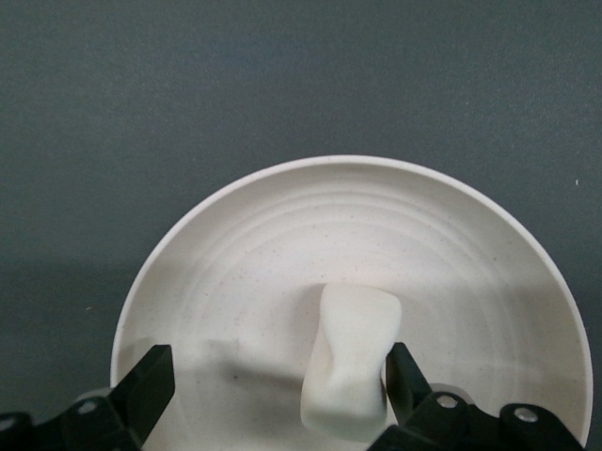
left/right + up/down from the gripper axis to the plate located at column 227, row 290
left 2.6 centimetres, up 3.2 centimetres
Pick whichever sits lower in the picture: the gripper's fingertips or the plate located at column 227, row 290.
the gripper's fingertips
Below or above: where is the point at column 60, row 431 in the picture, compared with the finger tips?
below
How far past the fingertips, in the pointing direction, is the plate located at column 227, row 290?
1.2 centimetres
